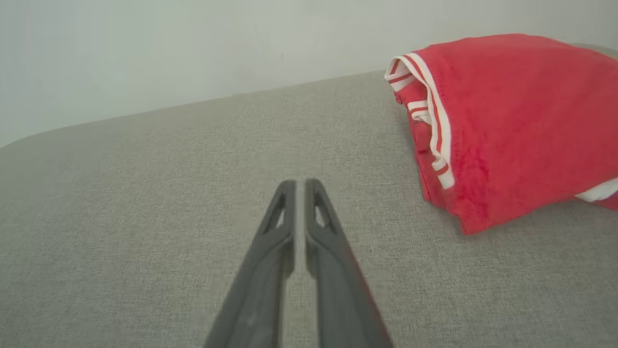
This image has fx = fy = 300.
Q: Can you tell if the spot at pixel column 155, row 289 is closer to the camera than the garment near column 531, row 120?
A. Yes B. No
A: B.
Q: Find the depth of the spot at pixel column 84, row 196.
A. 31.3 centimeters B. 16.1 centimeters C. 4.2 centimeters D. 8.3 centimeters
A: A.
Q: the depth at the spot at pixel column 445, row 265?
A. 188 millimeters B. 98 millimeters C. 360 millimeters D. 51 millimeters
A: A.
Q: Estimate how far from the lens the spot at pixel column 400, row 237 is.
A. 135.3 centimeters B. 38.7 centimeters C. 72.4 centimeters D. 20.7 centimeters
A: D.
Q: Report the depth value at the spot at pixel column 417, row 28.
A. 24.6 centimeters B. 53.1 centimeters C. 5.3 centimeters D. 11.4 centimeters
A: B.
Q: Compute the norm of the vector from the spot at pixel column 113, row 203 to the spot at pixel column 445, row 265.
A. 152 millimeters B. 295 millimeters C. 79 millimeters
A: B.
